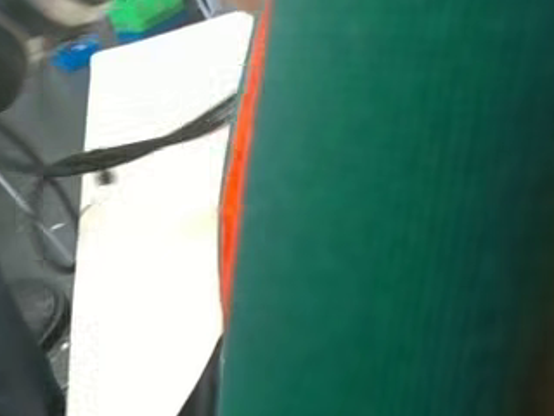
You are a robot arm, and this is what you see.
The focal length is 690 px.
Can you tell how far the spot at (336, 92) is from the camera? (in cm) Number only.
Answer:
5.4
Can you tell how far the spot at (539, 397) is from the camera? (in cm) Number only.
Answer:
5.2
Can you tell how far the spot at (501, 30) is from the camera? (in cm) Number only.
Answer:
5.1
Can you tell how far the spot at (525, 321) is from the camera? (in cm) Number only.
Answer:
5.1
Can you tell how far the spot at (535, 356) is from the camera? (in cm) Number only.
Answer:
5.1
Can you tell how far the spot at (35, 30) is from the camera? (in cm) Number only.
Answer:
27.7
